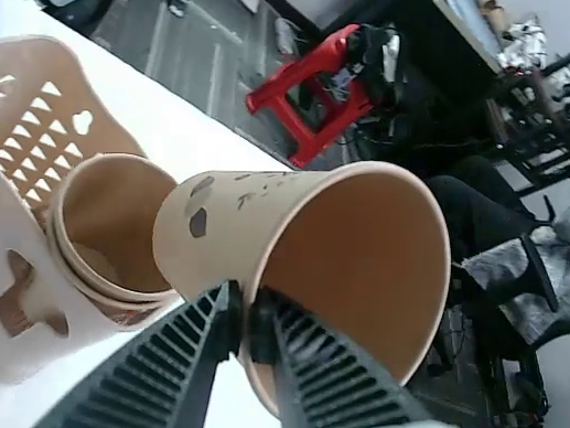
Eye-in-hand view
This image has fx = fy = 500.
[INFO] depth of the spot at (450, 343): 90.9in
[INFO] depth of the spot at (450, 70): 87.2in
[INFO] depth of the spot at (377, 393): 3.5in
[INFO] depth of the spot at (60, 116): 11.2in
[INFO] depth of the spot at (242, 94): 76.5in
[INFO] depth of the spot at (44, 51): 10.3in
